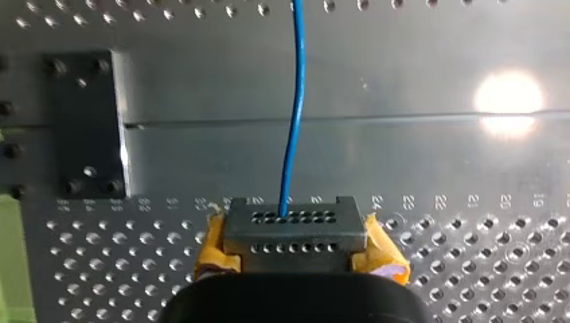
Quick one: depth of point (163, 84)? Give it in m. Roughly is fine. 0.27
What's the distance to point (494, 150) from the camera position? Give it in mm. 254
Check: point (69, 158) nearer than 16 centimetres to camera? no
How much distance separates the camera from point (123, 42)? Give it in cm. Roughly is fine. 26
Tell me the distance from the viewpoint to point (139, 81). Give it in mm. 267
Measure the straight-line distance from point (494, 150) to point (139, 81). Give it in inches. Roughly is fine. 9
